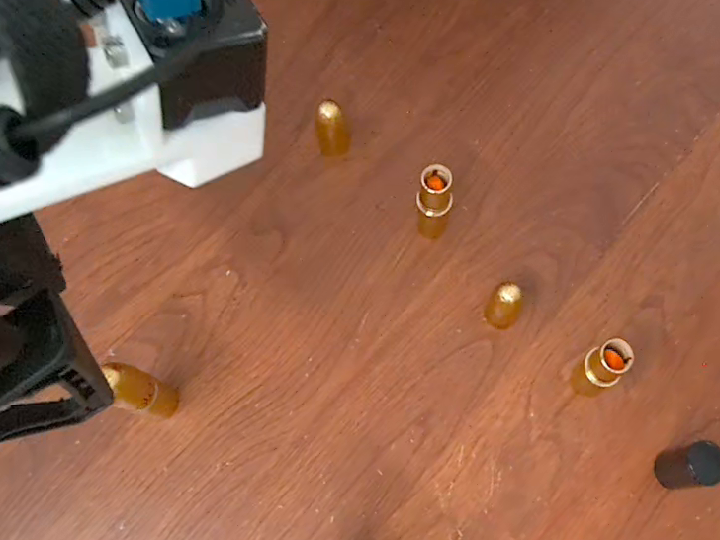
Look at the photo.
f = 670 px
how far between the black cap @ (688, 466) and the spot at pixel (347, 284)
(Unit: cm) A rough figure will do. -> 21
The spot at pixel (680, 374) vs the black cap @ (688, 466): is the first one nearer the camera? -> Nope.
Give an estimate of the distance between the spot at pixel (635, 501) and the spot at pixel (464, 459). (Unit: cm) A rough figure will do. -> 10
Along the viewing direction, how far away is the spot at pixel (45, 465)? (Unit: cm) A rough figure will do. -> 38
